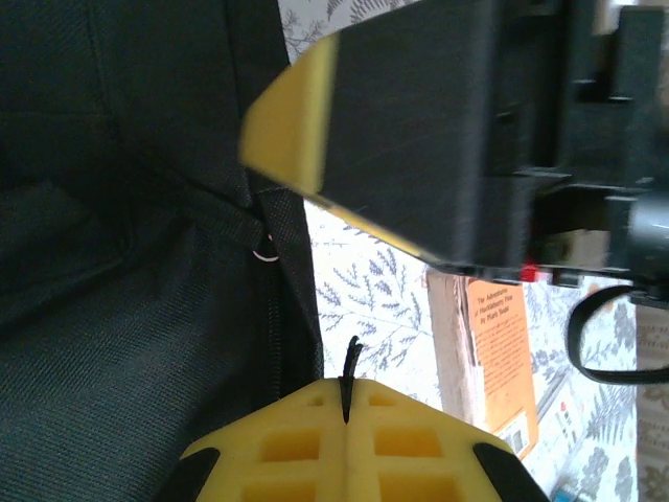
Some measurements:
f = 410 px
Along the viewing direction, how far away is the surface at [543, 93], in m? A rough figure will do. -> Approximately 0.09 metres.
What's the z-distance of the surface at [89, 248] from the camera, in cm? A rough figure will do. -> Looks like 18 centimetres.
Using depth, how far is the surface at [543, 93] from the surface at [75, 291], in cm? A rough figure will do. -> Estimated: 18 centimetres.
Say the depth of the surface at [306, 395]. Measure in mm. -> About 82 millimetres.
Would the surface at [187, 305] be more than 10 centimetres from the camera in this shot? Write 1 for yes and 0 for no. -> 1
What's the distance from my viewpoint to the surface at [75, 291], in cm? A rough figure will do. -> 17 centimetres, roughly.
